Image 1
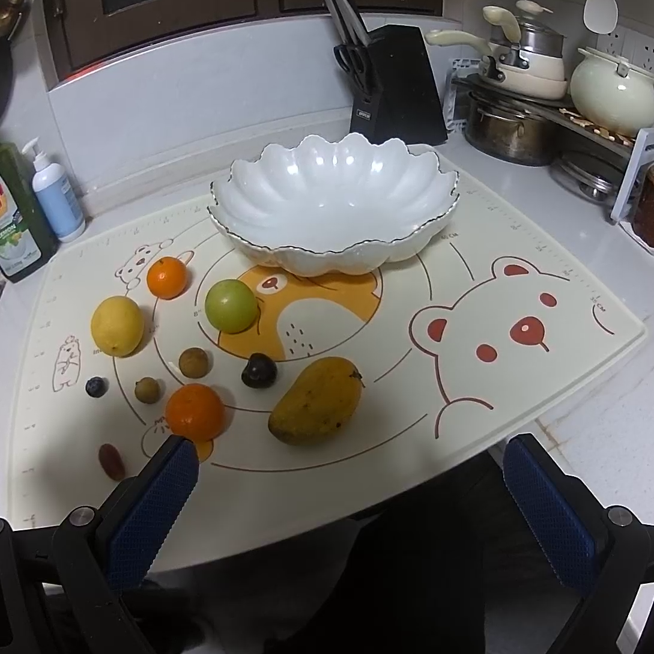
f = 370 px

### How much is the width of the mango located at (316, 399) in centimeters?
4.8 cm

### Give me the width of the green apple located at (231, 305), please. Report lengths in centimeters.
4.9 cm

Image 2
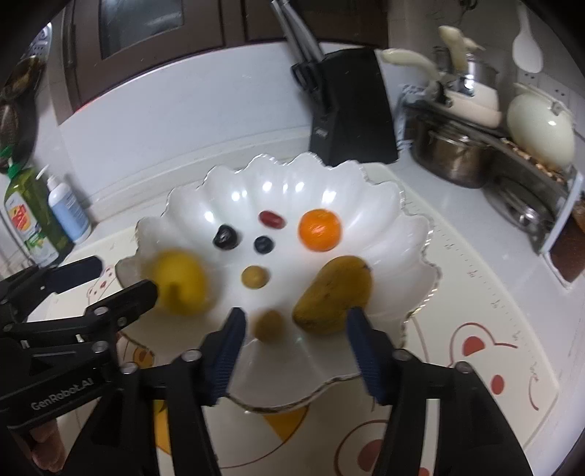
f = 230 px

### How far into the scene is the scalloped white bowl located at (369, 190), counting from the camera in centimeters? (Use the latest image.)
23.5 cm

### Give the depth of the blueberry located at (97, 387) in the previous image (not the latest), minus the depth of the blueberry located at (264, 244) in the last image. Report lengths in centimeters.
4.4 cm

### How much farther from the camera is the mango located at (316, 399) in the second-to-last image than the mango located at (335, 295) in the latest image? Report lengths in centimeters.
8.9 cm

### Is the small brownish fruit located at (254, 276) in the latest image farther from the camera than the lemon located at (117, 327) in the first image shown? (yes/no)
no

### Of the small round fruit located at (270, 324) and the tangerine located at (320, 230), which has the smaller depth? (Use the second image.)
the small round fruit

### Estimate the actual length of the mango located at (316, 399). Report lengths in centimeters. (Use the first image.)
7.4 cm

